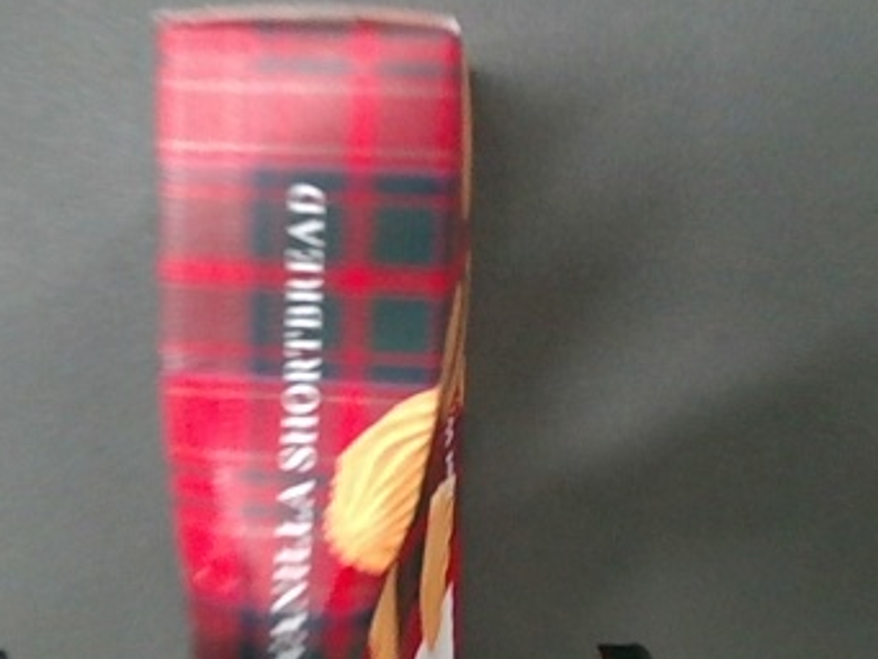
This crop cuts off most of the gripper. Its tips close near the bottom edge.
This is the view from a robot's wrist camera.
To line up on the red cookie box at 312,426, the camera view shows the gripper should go up.
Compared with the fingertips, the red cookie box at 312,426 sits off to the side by 0.5 cm to the right.
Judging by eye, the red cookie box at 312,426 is 12.9 cm from the camera.
